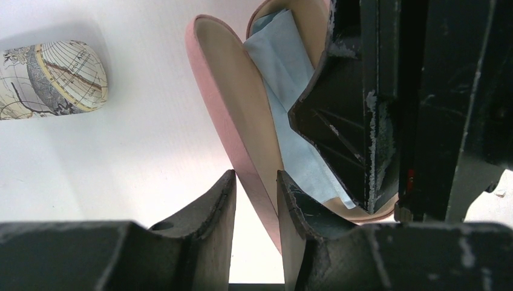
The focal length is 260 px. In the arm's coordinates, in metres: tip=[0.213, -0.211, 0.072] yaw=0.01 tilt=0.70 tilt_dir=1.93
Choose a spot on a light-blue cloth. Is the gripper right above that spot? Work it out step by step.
Light-blue cloth: at (274, 46)
Spot straight below the gripper: (254, 178)
Error right in the image ~ 0.002 m
Error up in the image ~ 0.076 m
Image right, in the arm's axes = (cos(yaw), sin(yaw)) = (cos(0.01), sin(0.01)) = (1.000, 0.010)
Image up, in the arm's axes = (-sin(yaw), cos(yaw)) = (-0.010, 1.000)
Move = error right * image right + error up * image up = 0.002 * (1.000, 0.010) + 0.076 * (-0.010, 1.000) = (0.001, 0.076) m
Target = tip + move = (0.213, -0.211) + (0.001, 0.076) = (0.214, -0.135) m
Distance to move = sqrt(0.001**2 + 0.076**2) = 0.076 m
Lined up (within 0.02 m)? 0.076 >= 0.02, so no
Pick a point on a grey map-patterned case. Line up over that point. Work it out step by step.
Grey map-patterned case: at (52, 72)
Spot straight below the gripper: (254, 178)
Error right in the image ~ -0.177 m
Error up in the image ~ 0.063 m
Image right, in the arm's axes = (cos(yaw), sin(yaw)) = (cos(0.01), sin(0.01)) = (1.000, 0.010)
Image up, in the arm's axes = (-sin(yaw), cos(yaw)) = (-0.010, 1.000)
Move = error right * image right + error up * image up = -0.177 * (1.000, 0.010) + 0.063 * (-0.010, 1.000) = (-0.178, 0.061) m
Target = tip + move = (0.213, -0.211) + (-0.178, 0.061) = (0.035, -0.150) m
Distance to move = sqrt((-0.178)**2 + 0.061**2) = 0.188 m
Lined up before moving (within 0.02 m)? 0.188 >= 0.02, so no
